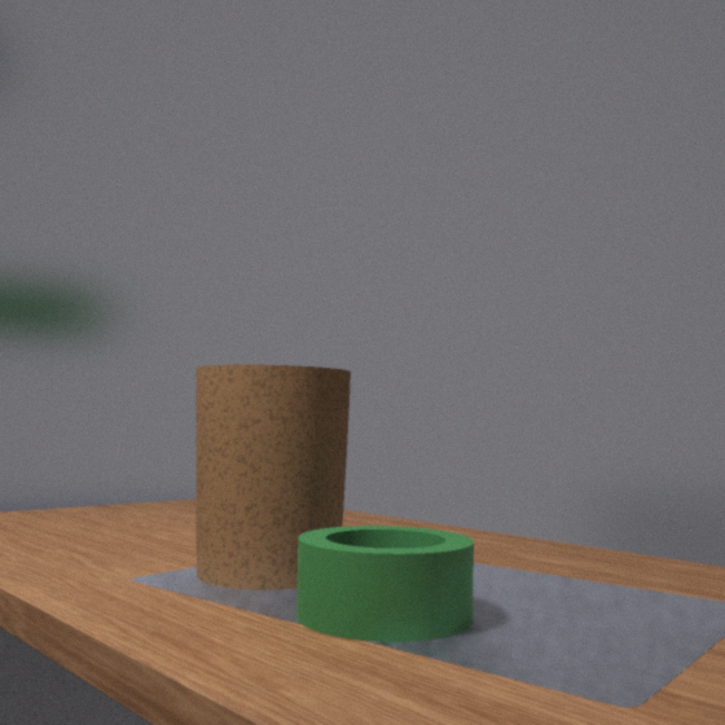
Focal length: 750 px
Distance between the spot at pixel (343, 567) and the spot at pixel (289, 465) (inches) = 5
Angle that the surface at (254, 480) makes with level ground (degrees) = 88
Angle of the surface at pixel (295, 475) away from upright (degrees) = 2
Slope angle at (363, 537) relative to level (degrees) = 90
